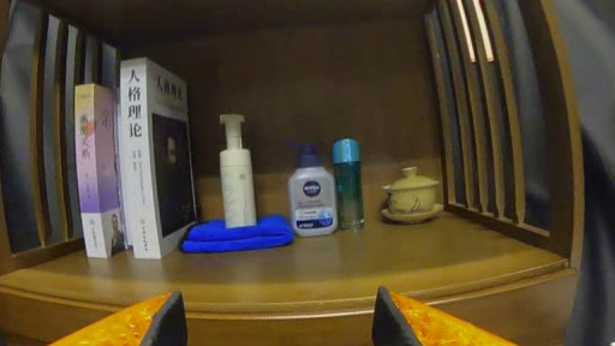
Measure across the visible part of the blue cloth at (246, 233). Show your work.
Actual size ≈ 13.1 cm
Edges: (183, 240), (291, 229)
Size in the image = √((291 - 183)² + (240 - 229)²) = 109 px
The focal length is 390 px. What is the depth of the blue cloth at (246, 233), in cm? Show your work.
Distance = focal length · actual size / size in the image = 390 · 13.1 / 109 = 46.9 cm
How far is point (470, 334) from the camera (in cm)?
9.8
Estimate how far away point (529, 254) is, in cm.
29.3
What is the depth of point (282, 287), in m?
0.309
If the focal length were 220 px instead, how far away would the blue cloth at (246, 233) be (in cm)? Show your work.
Distance = focal length · actual size / size in the image = 220 · 13.1 / 109 = 26.4 cm
